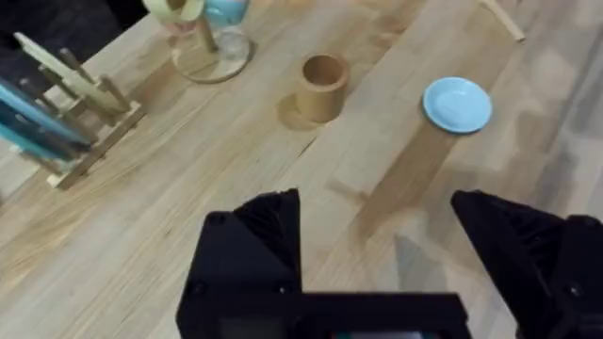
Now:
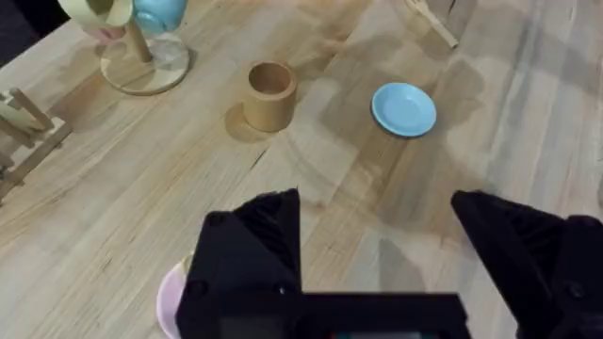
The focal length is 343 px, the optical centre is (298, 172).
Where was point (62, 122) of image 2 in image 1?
[138, 106]
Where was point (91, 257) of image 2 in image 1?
[156, 224]
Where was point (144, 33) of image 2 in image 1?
[211, 26]
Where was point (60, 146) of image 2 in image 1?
[136, 126]
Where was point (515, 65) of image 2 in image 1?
[590, 62]
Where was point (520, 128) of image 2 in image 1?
[588, 130]
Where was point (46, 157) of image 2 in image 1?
[124, 136]
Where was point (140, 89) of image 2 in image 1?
[205, 78]
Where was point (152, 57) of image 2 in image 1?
[217, 49]
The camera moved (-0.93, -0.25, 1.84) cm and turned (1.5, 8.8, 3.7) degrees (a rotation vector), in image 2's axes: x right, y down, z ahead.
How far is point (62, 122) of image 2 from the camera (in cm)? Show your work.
Same point in image 1: (138, 106)
Lens distortion: small
With the camera's turn undone = (138, 106) rotated by (-1.5, -8.8, -3.7) degrees = (65, 123)
Disparity in x = 65 - 62 = 3 px, too small to triangulate
Estimated depth ≈ 35.3 cm
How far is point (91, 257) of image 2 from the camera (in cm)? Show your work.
Same point in image 1: (156, 224)
Lens distortion: small
With the camera's turn undone = (156, 224) rotated by (-1.5, -8.8, -3.7) degrees = (93, 249)
Disparity in y = 249 - 257 = -8 px, too small to triangulate
Estimated depth ≈ 31.2 cm
